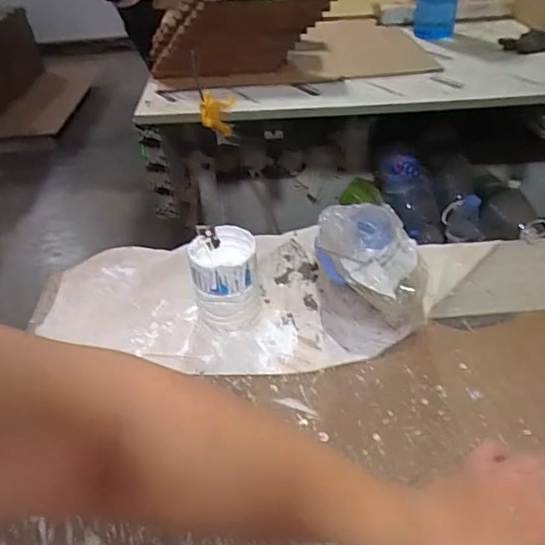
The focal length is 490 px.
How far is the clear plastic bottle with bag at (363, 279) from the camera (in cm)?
46.6
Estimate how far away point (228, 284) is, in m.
0.459
